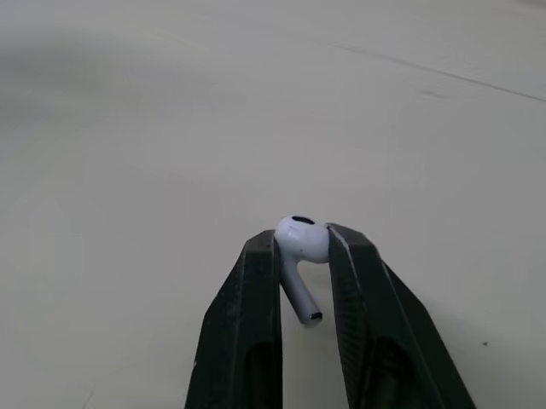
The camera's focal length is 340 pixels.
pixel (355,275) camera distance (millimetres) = 70
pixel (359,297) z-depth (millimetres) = 66
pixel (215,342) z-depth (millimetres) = 61
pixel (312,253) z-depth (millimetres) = 92
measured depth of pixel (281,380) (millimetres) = 65
